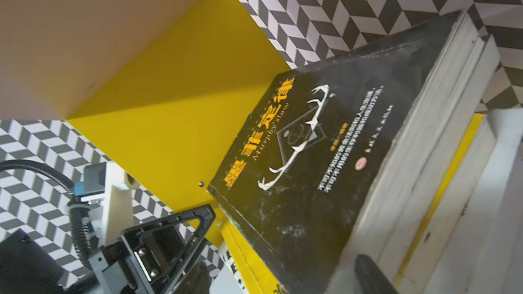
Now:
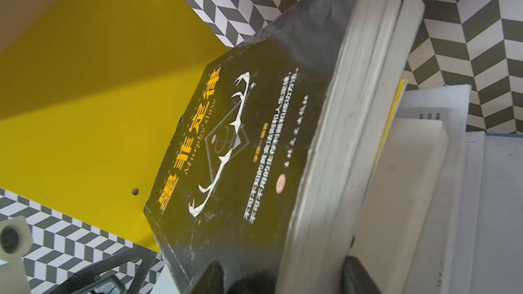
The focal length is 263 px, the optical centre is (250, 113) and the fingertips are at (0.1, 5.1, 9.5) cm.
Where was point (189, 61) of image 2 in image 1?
[258, 79]
